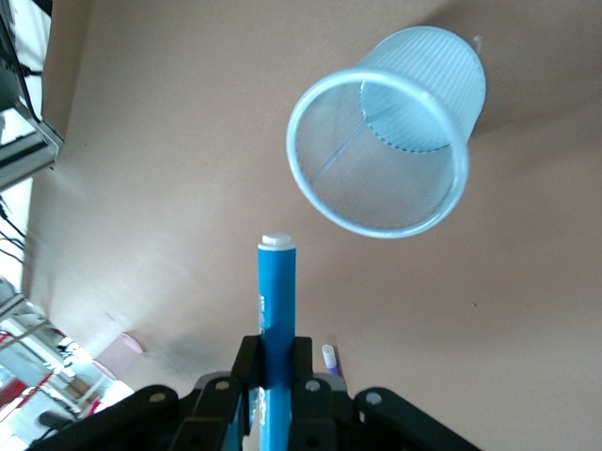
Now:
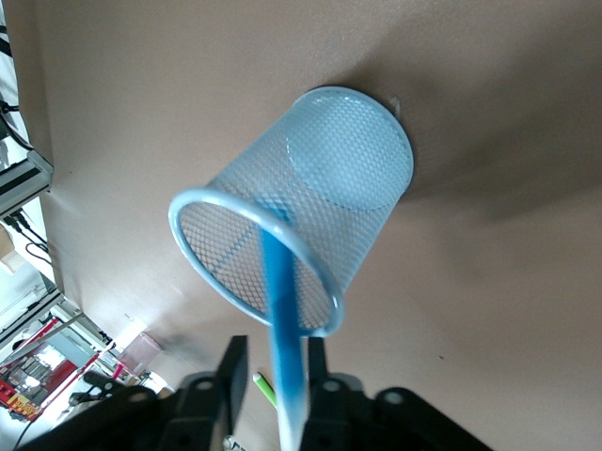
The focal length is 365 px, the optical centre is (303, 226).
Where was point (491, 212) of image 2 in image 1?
[551, 141]
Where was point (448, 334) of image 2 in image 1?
[486, 278]
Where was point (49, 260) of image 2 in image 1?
[21, 258]
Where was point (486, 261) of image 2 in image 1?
[538, 192]
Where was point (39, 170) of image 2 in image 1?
[46, 143]
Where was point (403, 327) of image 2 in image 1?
[441, 276]
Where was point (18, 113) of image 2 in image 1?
[38, 80]
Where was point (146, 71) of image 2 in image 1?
[215, 22]
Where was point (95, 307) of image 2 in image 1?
[67, 310]
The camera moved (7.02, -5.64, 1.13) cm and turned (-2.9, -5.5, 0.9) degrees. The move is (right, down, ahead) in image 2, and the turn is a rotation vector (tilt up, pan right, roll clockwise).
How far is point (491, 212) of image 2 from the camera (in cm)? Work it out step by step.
In image 1: (551, 141)
Lens distortion: small
With the camera's turn undone = (551, 141) rotated by (2.9, 5.5, -0.9) degrees = (608, 109)
Shift in x = 608 - 491 = 117 px
Pixels from centre = 608 - 303 = 305 px
Depth = (focal length × move right - pixels from centre × move ahead) / shift = (365 × 7.02 - 305 × 1.13) / 117 = (2562.3 - 344.65) / 117 = 2217.65 / 117 = 19.0 cm
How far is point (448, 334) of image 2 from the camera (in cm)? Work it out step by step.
In image 1: (486, 278)
Lens distortion: small
With the camera's turn undone = (486, 278) rotated by (2.9, 5.5, -0.9) degrees = (532, 258)
Shift in x = 532 - 448 = 84 px
Pixels from centre = 532 - 303 = 229 px
Depth = (focal length × move right - pixels from centre × move ahead) / shift = (365 × 7.02 - 229 × 1.13) / 84 = (2562.3 - 258.77) / 84 = 2303.53 / 84 = 27.4 cm
